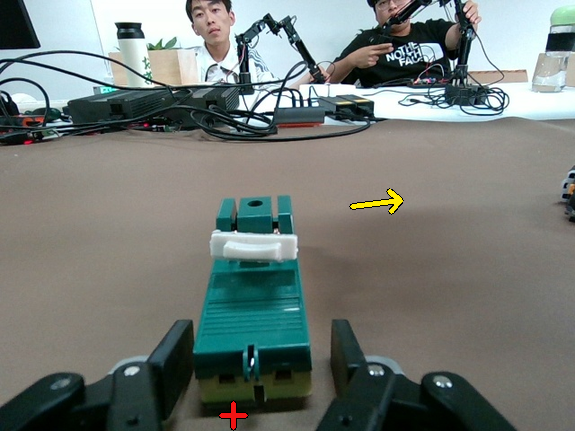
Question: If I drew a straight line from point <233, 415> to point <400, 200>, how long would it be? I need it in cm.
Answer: 23.3 centimetres

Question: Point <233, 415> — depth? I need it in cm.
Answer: 13.2 centimetres

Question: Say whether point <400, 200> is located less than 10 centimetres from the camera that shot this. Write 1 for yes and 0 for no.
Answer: 0

